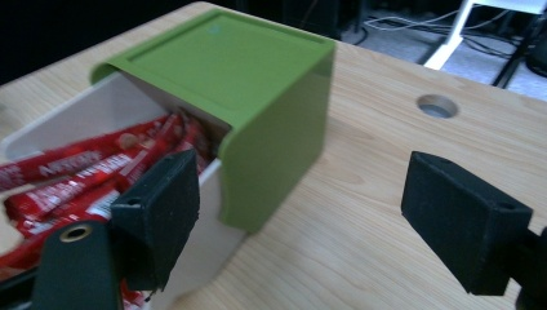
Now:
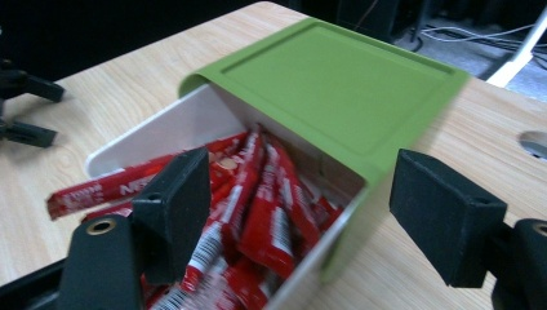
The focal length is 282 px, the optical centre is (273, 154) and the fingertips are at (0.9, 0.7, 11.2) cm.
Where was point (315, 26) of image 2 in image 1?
[220, 15]
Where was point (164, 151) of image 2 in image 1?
[83, 135]
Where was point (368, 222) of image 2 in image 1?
[276, 180]
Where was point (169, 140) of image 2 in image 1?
[88, 124]
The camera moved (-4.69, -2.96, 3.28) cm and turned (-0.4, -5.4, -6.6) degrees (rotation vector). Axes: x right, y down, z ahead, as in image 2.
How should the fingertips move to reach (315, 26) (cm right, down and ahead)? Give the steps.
Match in image 1: (220, 15)
Lens distortion: small
Corrected for the turn = (220, 15) rotated by (0.4, 5.4, 6.6) degrees = (263, 10)
Disparity in x = 263 - 315 = -52 px
Pixels from centre = 263 - 273 = -10 px
Depth = (focal length * move right - pixels from centre * move ahead) / disparity = (282 * (-4.69) - (-10) * 3.28) / (-52) = (-1322.58 - (-32.8)) / (-52) = -1289.78 / (-52) = 24.8 cm
Right of the camera: about 3.8 cm
Down from the camera: about -11.4 cm
From the fingertips = (right, down, depth) - fingertips = (3.8, -11.4, 24.8) - (0.9, 0.7, 11.2) = (2.9, -12.1, 13.6) cm
Between the fingers? no
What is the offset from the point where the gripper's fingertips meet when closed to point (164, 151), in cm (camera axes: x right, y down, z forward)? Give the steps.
Match in image 1: (83, 135)
Lens distortion: small
Corrected for the turn = (83, 135) rotated by (0.4, 5.4, 6.6) degrees = (123, 115)
Disparity in x = 123 - 164 = -41 px
Pixels from centre = 123 - 273 = -150 px
Depth = (focal length * move right - pixels from centre * move ahead) / disparity = (282 * (-4.69) - (-150) * 3.28) / (-41) = (-1322.58 - (-492)) / (-41) = -830.58 / (-41) = 20.3 cm
Right of the camera = (x - centre x) * depth / focal length = (164 - 273) * 20.3 / 282 = -7.8 cm
Down from the camera = (y - centre y) * depth / focal length = (151 - 154) * 20.3 / 282 = -0.2 cm
From the fingertips = (right, down, depth) - fingertips = (-7.8, -0.2, 20.3) - (0.9, 0.7, 11.2) = (-8.7, -0.9, 9.1) cm
Between the fingers? no
